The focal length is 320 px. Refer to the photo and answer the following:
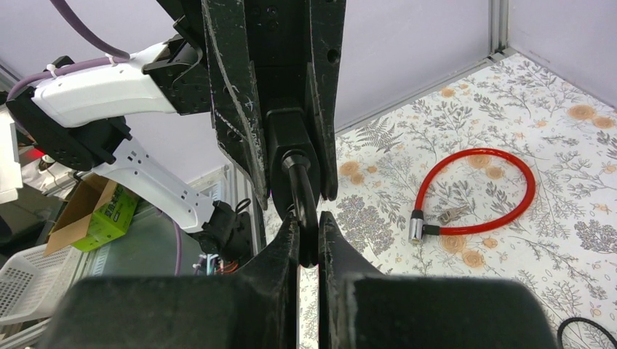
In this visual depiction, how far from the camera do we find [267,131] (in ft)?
0.559

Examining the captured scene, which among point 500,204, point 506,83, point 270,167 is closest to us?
point 270,167

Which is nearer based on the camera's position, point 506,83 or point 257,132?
point 257,132

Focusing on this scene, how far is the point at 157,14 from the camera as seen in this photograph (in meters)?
0.621

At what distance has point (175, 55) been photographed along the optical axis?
0.302 meters

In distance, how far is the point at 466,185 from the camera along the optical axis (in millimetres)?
581

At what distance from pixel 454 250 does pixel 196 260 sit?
54.9 cm

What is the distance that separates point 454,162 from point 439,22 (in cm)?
36.6

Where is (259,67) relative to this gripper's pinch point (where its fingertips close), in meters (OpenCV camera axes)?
(-0.032, -0.087, 0.046)

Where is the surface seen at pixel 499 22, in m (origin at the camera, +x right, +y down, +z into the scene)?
(0.458, -0.378, 0.758)

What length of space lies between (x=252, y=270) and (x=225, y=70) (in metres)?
0.118

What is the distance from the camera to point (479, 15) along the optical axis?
29.79 inches

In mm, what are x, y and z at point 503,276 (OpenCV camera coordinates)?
(286, 147, 464)

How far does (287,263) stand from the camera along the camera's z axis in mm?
84

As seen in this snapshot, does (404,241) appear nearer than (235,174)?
Yes

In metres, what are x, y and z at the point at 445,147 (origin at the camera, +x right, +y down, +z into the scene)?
(0.279, -0.064, 0.653)

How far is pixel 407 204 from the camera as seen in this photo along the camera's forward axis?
1.984 feet

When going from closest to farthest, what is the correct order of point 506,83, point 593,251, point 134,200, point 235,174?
point 593,251, point 506,83, point 235,174, point 134,200

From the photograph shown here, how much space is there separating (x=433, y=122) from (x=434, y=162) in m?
0.120

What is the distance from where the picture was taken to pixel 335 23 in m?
0.177

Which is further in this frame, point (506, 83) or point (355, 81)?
point (355, 81)

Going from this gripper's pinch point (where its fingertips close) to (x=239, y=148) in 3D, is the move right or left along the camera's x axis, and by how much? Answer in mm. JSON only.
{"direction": "left", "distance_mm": 44}

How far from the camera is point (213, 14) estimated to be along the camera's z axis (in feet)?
0.523

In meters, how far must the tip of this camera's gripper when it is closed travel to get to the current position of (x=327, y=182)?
0.026

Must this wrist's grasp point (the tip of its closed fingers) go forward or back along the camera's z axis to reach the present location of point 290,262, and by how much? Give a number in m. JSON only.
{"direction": "back", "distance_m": 0.064}

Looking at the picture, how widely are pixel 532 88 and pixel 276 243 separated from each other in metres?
0.766

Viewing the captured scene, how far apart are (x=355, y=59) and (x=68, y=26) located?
60.0cm
